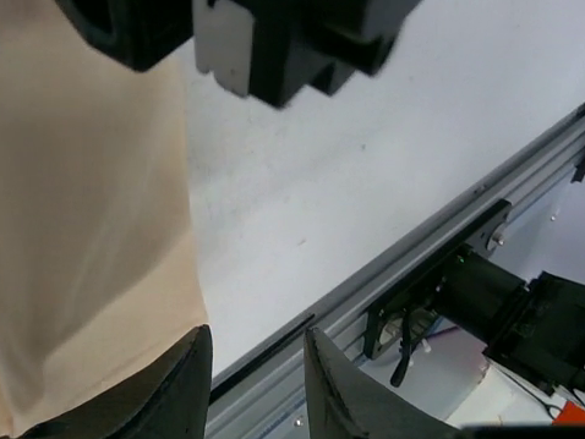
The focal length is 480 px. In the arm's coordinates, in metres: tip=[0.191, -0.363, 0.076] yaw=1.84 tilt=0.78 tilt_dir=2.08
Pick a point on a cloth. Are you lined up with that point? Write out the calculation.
Cloth: at (42, 279)
Spot straight below the gripper: (151, 245)
Gap right in the picture ≈ -0.041 m
Gap up in the picture ≈ 0.009 m, after correcting for the viewing angle (in raw pixels, the point is below the landing spot)
Picture right, in the arm's axes = (cos(yaw), sin(yaw)) = (cos(1.84), sin(1.84)) = (-0.266, 0.964)
Picture up, in the arm's axes = (-sin(yaw), cos(yaw)) = (-0.964, -0.266)
Move = gap right × picture right + gap up × picture up = -0.041 × (-0.266, 0.964) + 0.009 × (-0.964, -0.266) = (0.002, -0.042) m
Target = tip + move = (0.191, -0.363) + (0.002, -0.042) = (0.193, -0.405) m
Length of the move = √(0.002² + (-0.042)²) = 0.042 m
Lined up (within 0.02 m)? 0.042 ≥ 0.02, so no
